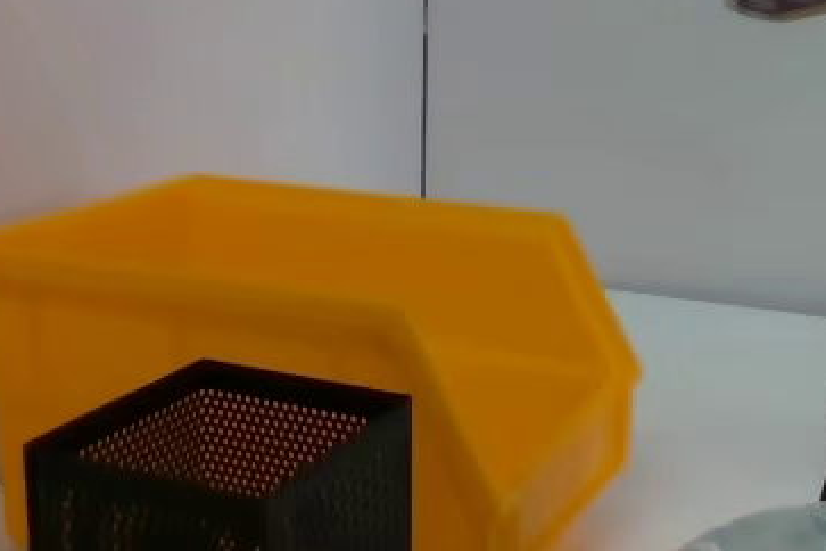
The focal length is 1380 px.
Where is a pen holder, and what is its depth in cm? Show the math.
Position in the image: (224, 533)
Edges: (30, 521), (410, 521)
Span in the image = 410 - 30 = 380 px
Actual span ≈ 9.7 cm
Depth = focal length × actual span / span in the image = 1380 × 9.7 / 380 = 35.2 cm
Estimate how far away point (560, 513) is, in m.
0.483
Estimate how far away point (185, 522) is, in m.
0.325
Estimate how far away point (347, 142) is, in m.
0.842
